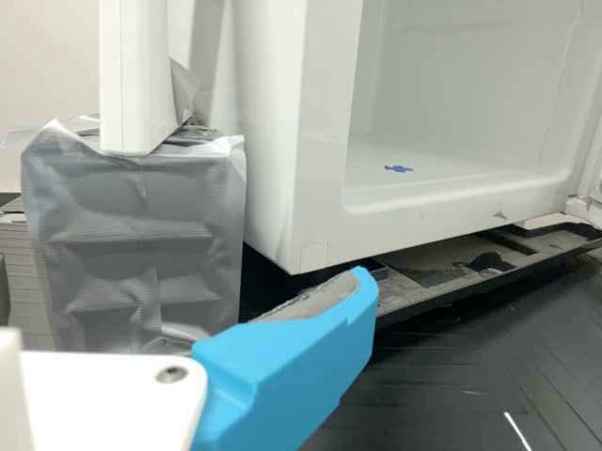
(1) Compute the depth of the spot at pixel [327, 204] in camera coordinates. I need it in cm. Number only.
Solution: 23.5
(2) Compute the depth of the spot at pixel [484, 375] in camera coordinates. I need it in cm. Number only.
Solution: 23.1
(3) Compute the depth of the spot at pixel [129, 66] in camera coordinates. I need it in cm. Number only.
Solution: 17.9
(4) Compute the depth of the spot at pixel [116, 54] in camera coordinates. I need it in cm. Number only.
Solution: 17.8
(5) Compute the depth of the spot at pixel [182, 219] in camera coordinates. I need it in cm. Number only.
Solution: 20.4
